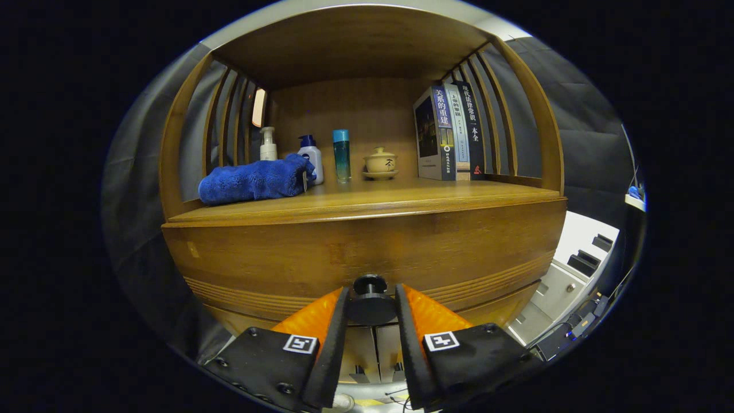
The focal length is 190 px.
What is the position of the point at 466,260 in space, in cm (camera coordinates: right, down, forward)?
(9.2, 5.2, 16.3)

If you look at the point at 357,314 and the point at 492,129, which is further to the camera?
the point at 492,129

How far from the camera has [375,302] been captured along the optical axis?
0.385 feet

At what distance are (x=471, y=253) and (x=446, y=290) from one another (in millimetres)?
51

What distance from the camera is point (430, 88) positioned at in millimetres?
298

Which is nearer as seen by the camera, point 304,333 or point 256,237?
point 304,333

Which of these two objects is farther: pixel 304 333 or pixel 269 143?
pixel 269 143

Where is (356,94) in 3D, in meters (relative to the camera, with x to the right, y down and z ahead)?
(-0.048, -0.395, 0.433)

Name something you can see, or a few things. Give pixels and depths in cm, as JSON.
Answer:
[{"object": "round dark knob", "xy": [370, 301], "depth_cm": 11.7}, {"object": "countertop", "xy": [367, 203], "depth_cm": 15.1}, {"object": "blue cap", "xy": [307, 141], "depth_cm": 40.4}]

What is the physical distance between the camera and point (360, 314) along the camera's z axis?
118 mm

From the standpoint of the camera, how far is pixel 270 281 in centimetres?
15.4

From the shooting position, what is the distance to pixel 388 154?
16.33 inches

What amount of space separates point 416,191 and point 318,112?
0.433 m

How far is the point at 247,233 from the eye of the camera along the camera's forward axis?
0.145 m

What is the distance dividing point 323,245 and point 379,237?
0.154 ft

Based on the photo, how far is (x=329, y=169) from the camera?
490 mm

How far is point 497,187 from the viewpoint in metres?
0.224

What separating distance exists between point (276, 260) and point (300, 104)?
0.513 meters
